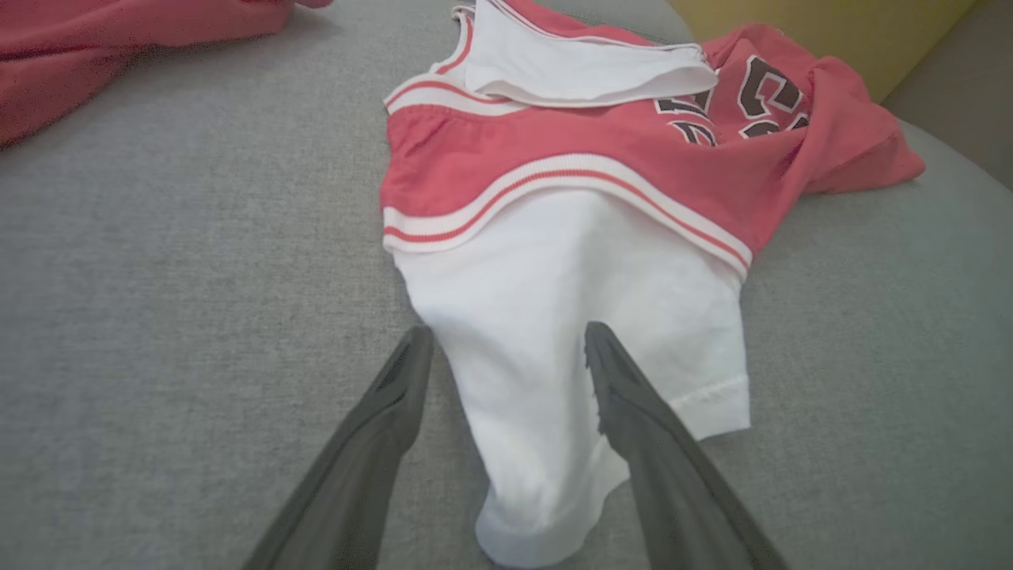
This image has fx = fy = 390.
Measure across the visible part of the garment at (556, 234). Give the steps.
True size ≈ 16.4 cm
Edges: (389, 121), (745, 363)
Size in the image = √((745 - 389)² + (363 - 121)²) = 430 px
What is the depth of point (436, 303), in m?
0.113
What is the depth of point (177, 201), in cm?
12.7
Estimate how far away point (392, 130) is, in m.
0.160
